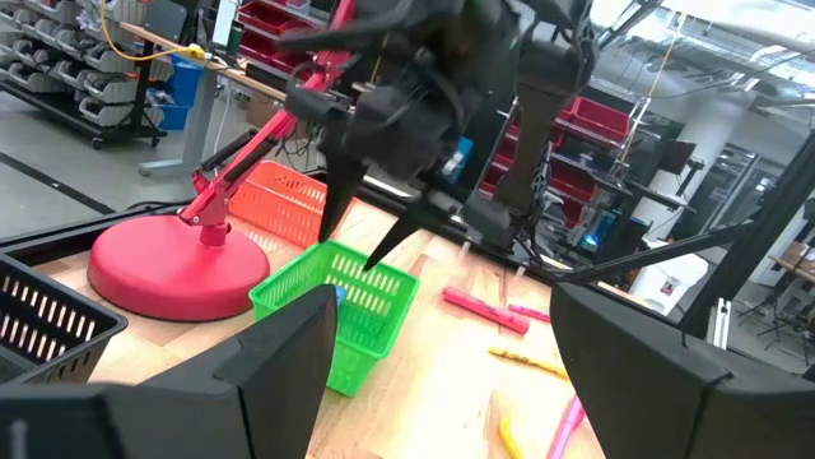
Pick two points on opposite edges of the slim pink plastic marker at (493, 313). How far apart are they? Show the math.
Actual size: about 12.1 cm
Edge pixels: (442, 290), (527, 328)
Size in the image = sqrt((527 - 442)^2 + (328 - 290)^2) = 93 px
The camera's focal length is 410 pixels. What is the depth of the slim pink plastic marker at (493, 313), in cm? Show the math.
Depth = focal length * actual size / size in the image = 410 * 12.1 / 93 = 53.3 cm
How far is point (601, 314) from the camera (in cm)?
8.5
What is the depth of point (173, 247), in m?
0.379
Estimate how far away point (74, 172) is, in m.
2.292
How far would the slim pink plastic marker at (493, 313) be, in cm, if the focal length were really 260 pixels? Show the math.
Depth = focal length * actual size / size in the image = 260 * 12.1 / 93 = 33.8 cm
